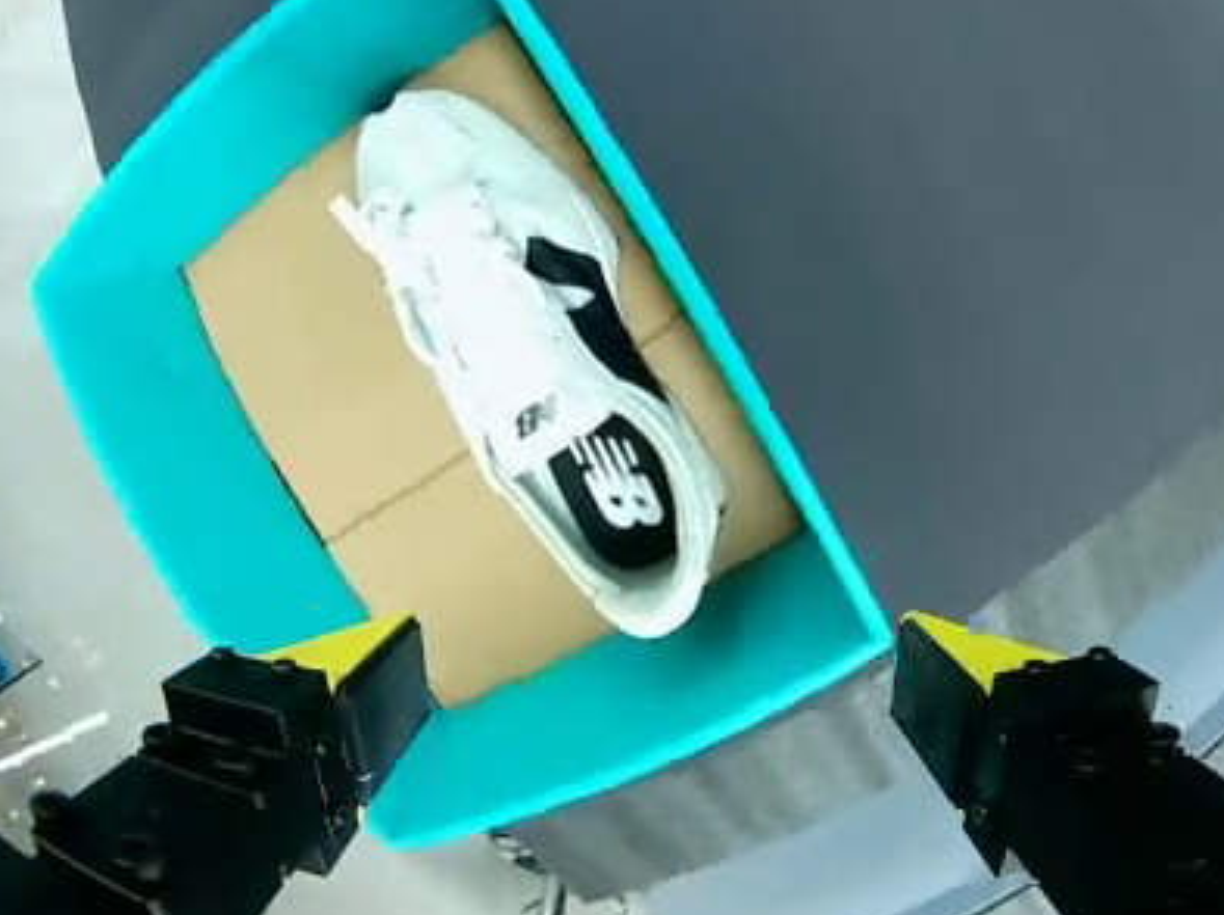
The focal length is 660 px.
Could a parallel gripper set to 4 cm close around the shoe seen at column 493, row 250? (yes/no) No
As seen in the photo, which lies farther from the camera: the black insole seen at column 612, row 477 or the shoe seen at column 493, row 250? The black insole
